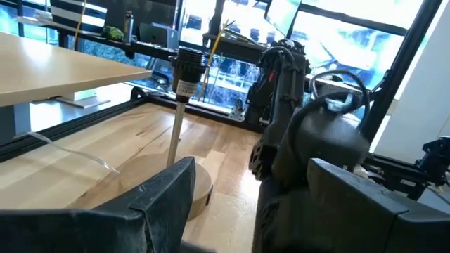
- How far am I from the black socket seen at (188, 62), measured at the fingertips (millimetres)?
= 218
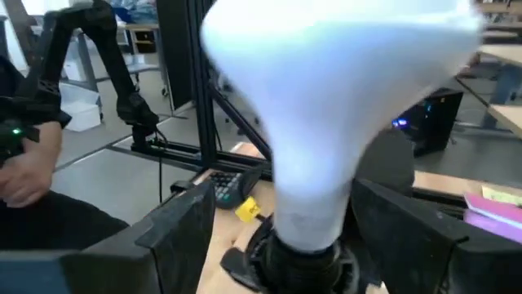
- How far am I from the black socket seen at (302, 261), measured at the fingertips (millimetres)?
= 41
